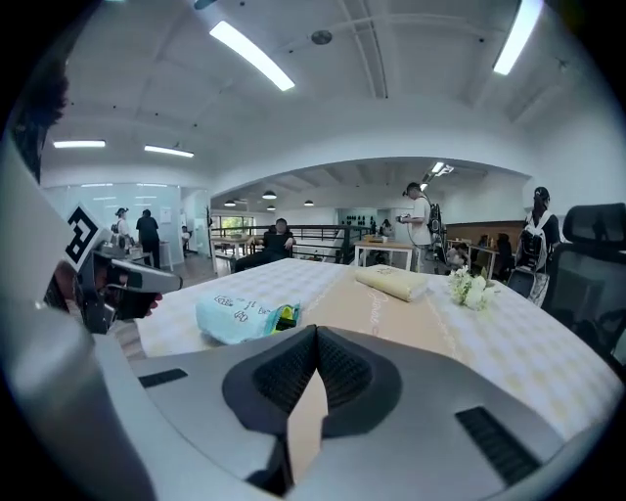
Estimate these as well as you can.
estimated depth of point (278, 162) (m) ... 3.08
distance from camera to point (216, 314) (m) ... 0.23
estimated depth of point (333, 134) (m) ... 2.45
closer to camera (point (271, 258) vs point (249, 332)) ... point (249, 332)
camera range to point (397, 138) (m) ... 2.02
